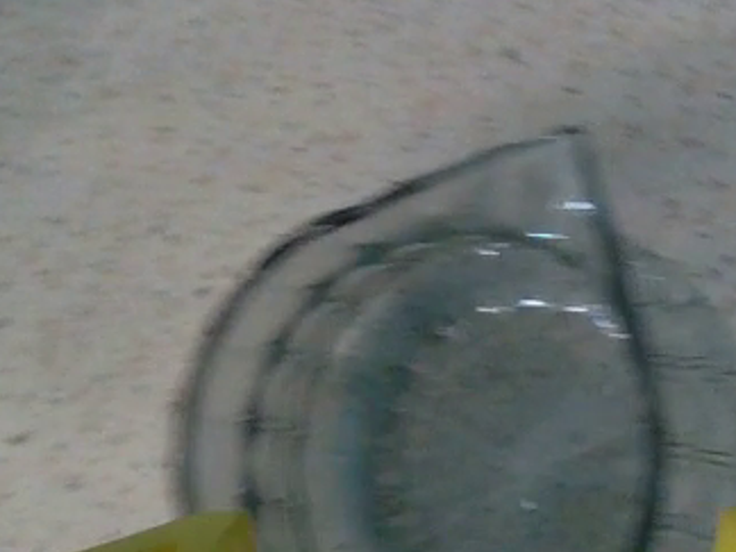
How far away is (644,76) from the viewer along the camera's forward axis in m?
0.23

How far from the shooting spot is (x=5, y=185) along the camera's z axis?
0.30 metres

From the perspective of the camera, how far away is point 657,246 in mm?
217

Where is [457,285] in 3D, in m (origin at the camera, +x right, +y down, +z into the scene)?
(0.024, 0.002, 0.234)

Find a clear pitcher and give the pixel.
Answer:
(457, 421)

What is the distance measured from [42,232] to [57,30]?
0.07 meters

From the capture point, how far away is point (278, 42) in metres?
0.27

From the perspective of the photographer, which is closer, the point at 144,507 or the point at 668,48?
the point at 668,48

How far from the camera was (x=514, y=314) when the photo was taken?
0.745 feet

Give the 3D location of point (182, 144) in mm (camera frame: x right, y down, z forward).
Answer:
(-56, -40, 277)

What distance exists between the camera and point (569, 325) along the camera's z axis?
221 mm

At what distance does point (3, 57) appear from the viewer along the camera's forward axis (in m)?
0.31

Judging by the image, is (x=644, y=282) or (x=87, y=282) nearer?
(x=644, y=282)

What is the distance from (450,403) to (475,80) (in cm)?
8.9

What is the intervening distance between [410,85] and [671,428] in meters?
0.12

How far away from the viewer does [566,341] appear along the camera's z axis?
0.22 m

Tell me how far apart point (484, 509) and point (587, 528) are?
0.03 meters

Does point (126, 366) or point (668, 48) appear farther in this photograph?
point (126, 366)
